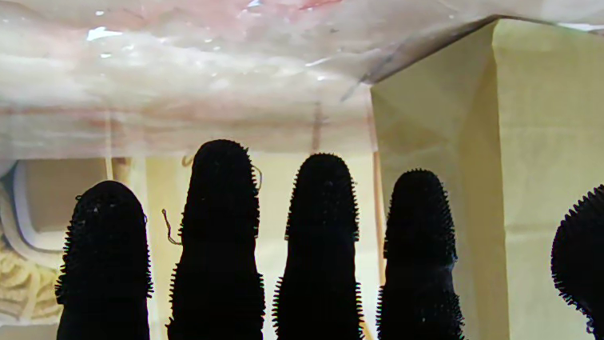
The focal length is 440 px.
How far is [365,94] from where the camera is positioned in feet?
1.095

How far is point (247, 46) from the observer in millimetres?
232

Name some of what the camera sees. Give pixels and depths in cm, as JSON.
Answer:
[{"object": "bag", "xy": [535, 168], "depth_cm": 22.3}]

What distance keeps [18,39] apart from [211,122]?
0.187 meters

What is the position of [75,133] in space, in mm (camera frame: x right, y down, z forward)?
(-193, -31, 378)

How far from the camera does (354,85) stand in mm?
309

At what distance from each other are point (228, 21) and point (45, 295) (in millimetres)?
421

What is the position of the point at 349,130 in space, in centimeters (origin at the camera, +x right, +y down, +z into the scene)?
(4.9, -4.0, 45.2)

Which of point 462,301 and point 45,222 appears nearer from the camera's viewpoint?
point 462,301

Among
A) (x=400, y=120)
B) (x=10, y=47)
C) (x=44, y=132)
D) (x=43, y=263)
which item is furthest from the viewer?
(x=43, y=263)

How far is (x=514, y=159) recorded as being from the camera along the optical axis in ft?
0.718

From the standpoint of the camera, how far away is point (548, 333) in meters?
0.217

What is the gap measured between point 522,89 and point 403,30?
67 mm

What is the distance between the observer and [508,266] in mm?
212

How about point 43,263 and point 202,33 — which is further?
point 43,263

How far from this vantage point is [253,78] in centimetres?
28.1

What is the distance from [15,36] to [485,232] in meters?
0.243

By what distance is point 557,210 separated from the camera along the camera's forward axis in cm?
22.6
